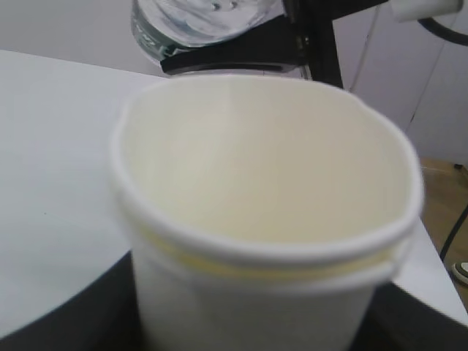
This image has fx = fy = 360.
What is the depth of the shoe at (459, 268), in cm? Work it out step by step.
True size ≈ 7.2 cm
Edges: (459, 262), (459, 281)
Apparent size = 281 − 262 = 19 px
Distance from the camera = focal length × true size / apparent size = 360 × 7.2 / 19 = 136.4 cm
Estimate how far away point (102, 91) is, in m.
0.450
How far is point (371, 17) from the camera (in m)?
1.555
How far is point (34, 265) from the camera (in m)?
0.210
